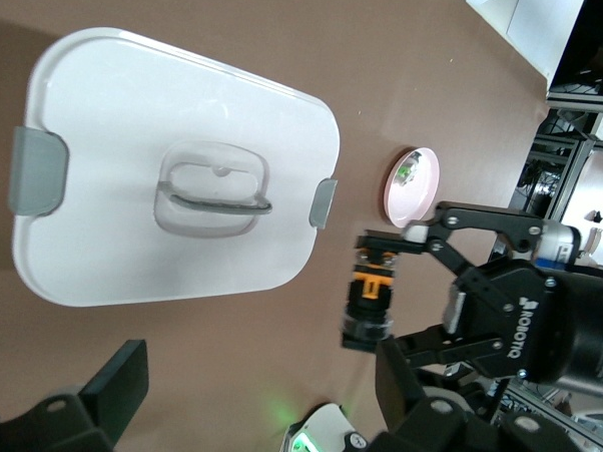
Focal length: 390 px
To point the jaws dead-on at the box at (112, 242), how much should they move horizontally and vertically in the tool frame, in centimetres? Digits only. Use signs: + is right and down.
-14.2, -2.4
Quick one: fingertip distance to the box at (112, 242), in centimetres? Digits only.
22.9
